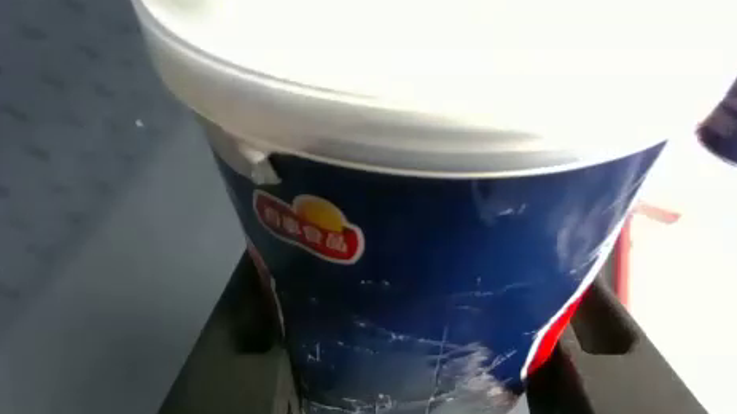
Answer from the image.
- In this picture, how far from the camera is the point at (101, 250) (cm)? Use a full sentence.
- The point at (101, 250) lies at roughly 28.8 cm from the camera.
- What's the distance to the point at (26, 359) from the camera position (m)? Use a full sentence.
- The depth of the point at (26, 359) is 0.246 m.
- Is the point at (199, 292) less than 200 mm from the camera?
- no
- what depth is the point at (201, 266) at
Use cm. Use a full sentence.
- The camera is separated from the point at (201, 266) by 28.5 cm.
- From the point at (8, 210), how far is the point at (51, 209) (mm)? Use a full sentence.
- The segment joining the point at (8, 210) and the point at (51, 209) has a length of 26 mm.
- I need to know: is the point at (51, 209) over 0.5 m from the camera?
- no
